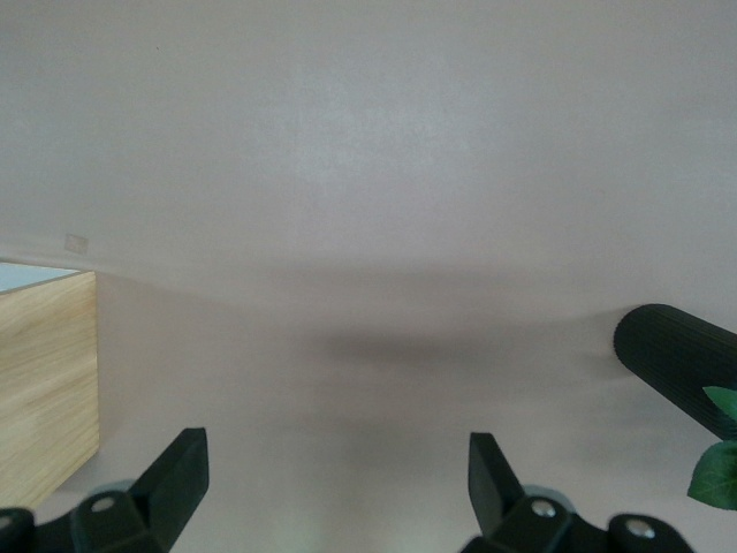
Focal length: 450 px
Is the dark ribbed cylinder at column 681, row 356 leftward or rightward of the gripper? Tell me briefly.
Right, judging by the image.
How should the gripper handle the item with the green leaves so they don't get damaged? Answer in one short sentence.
Grip it gently by its dark ribbed body, keeping clear of the leaves.
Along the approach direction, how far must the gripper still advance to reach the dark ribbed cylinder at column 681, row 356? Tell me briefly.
Around 259 mm to go.
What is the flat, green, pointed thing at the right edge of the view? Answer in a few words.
a plant leaf, real or artificial
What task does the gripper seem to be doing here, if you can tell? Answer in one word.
Unclear
